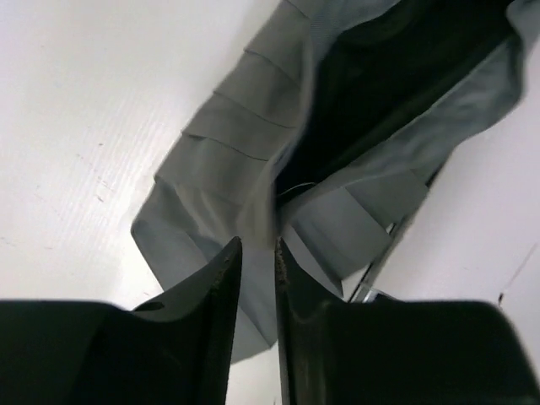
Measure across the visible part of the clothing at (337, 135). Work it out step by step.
Physical span ≈ 22.1 cm
Endpoints: (245, 52), (417, 207)
Span in the image = sqrt((417 - 245)^2 + (207 - 52)^2) = 232 px
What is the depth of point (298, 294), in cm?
8.4
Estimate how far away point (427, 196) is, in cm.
33.6
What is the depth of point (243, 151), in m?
0.273
